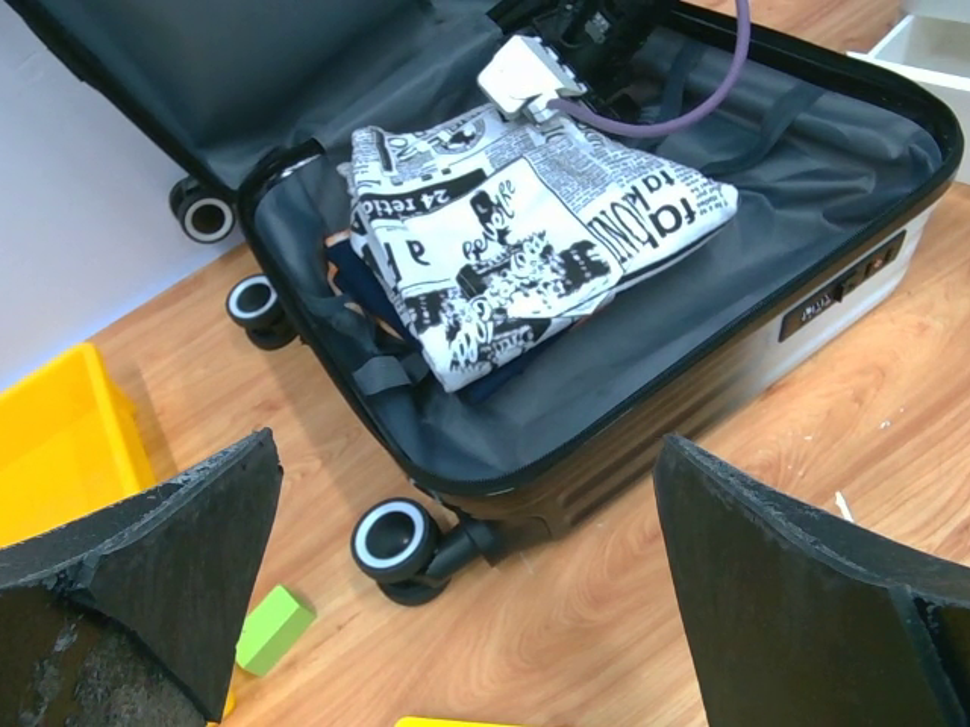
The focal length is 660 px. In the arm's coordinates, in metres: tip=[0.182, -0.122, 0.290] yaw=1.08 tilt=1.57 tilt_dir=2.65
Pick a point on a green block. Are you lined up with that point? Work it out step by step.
Green block: pixel (279, 620)
Where the gripper would land if lowered vertically: (613, 708)
Error right in the picture ~ -0.206 m
Error up in the picture ~ 0.059 m
Picture right, in the arm's axes = (cos(yaw), sin(yaw)) = (cos(1.08), sin(1.08)) = (0.471, 0.882)
Picture up, in the arm's axes = (-sin(yaw), cos(yaw)) = (-0.882, 0.471)
Move = error right * picture right + error up * picture up = -0.206 * (0.471, 0.882) + 0.059 * (-0.882, 0.471) = (-0.149, -0.154) m
New position = tip + move = (0.182, -0.122) + (-0.149, -0.154) = (0.033, -0.276) m
Distance to move = sqrt((-0.149)**2 + (-0.154)**2) = 0.214 m
Lined up (within 0.02 m)? 0.214 >= 0.02, so no
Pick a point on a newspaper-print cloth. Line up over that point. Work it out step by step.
Newspaper-print cloth: pixel (516, 218)
Where the gripper would land if lowered vertically: (613, 708)
Error right in the picture ~ -0.018 m
Error up in the picture ~ 0.303 m
Picture right, in the arm's axes = (cos(yaw), sin(yaw)) = (cos(1.08), sin(1.08)) = (0.471, 0.882)
Picture up, in the arm's axes = (-sin(yaw), cos(yaw)) = (-0.882, 0.471)
Move = error right * picture right + error up * picture up = -0.018 * (0.471, 0.882) + 0.303 * (-0.882, 0.471) = (-0.276, 0.127) m
New position = tip + move = (0.182, -0.122) + (-0.276, 0.127) = (-0.094, 0.005) m
Distance to move = sqrt((-0.276)**2 + 0.127**2) = 0.304 m
Lined up before the move (within 0.02 m)? 0.304 >= 0.02, so no
